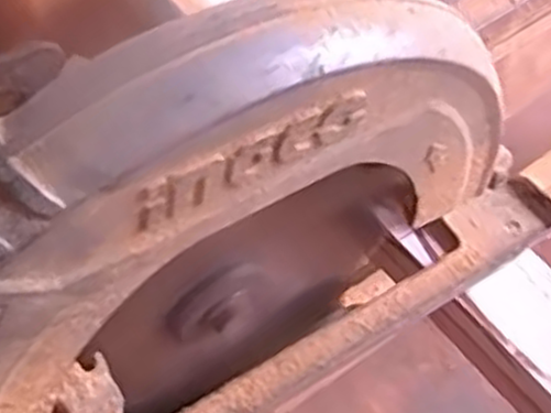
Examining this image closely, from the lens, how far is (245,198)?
0.21 meters

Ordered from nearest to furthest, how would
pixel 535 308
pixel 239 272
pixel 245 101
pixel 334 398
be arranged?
1. pixel 245 101
2. pixel 239 272
3. pixel 535 308
4. pixel 334 398

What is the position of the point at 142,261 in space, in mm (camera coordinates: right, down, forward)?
(-32, 13, 202)

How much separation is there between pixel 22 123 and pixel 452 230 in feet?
0.73

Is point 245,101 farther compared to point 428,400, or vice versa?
point 428,400

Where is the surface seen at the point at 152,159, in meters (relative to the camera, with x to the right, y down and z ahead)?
(-0.026, -0.010, 0.178)

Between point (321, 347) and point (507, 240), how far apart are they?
0.10m

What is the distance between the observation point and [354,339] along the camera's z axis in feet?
1.04

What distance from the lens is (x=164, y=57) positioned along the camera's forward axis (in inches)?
7.06

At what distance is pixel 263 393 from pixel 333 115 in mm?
124

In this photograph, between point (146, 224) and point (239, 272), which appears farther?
point (239, 272)

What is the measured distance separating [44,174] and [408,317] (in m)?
0.19

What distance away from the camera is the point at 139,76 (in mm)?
176

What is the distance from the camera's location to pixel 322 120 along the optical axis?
0.21m

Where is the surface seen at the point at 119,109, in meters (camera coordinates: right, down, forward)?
(-0.033, -0.020, 0.174)

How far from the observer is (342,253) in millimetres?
372

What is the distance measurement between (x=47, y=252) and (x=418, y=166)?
13.4cm

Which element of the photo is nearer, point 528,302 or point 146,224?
point 146,224

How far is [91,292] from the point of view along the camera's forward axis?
199 mm

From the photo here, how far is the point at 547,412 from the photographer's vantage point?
0.33 metres

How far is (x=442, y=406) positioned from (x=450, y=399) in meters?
0.02

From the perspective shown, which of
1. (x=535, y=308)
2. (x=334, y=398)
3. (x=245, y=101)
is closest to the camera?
(x=245, y=101)

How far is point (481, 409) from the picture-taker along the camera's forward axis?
121.9cm
